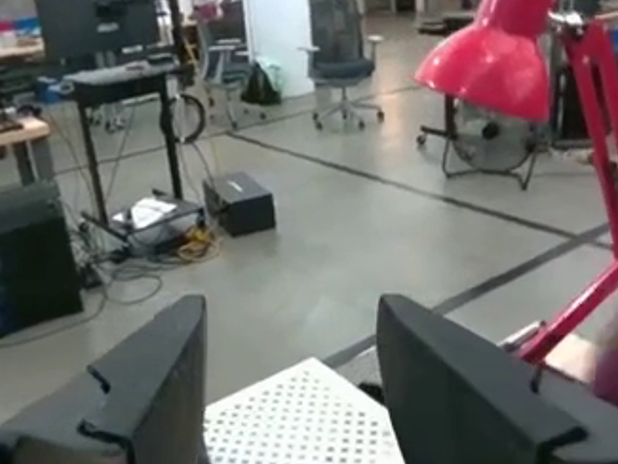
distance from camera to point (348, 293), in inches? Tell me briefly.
The z-distance from the camera to point (348, 293) is 109.9 in.

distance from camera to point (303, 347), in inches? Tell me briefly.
The z-distance from the camera to point (303, 347) is 95.6 in.

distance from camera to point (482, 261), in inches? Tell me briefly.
The z-distance from the camera to point (482, 261) is 118.6 in.

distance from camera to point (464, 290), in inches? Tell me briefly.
The z-distance from the camera to point (464, 290) is 109.1 in.

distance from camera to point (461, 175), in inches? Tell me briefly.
The z-distance from the camera to point (461, 175) is 159.5 in.

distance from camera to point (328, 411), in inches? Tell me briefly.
The z-distance from the camera to point (328, 411) is 22.1 in.

